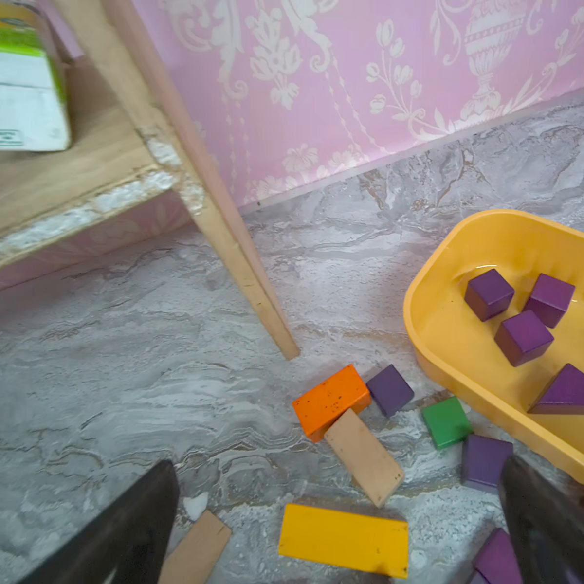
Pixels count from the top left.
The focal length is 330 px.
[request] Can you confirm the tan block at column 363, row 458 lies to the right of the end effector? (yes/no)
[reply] yes
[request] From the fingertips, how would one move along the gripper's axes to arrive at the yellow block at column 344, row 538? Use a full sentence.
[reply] Shift 0.3 cm to the right, 16.2 cm down and 6.7 cm forward.
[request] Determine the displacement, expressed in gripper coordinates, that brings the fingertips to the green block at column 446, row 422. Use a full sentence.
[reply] The gripper should go 8.4 cm to the right, 11.8 cm down and 12.3 cm forward.
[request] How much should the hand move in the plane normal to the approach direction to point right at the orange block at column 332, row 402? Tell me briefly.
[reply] Shift 0.6 cm to the left and 11.1 cm down.
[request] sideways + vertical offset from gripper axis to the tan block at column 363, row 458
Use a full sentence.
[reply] Move the gripper 1.8 cm to the right and 12.6 cm down.
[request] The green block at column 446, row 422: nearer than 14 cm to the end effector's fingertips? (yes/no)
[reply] no
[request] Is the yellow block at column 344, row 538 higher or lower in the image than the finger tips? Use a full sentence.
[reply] In the image, the yellow block at column 344, row 538 appears lower than the finger tips.
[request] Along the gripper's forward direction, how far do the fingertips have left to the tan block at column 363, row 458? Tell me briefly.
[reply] About 9.9 cm along the axis.
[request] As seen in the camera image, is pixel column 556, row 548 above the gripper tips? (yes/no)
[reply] No.
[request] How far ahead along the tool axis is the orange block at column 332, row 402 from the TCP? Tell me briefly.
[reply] 13.6 cm or so.
